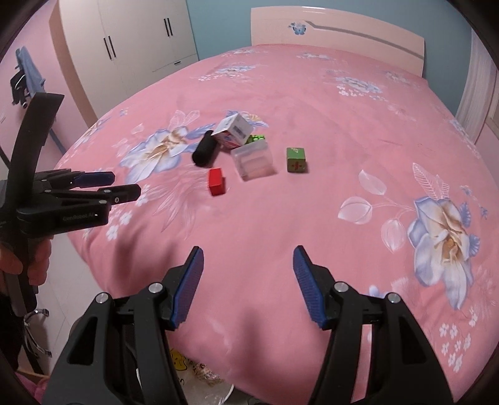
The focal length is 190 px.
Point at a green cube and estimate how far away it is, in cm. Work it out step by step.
Pixel: (295, 159)
Endpoints: (296, 147), (297, 173)
Apparent size = √((297 − 296)² + (173 − 147)²) = 26 px
Real size ≈ 4.3 cm
Distance from the camera = focal length × real size ÷ apparent size = 190 × 4.3 ÷ 26 = 31.4 cm
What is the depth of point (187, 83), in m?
0.72
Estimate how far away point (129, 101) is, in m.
0.73
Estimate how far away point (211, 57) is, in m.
1.16
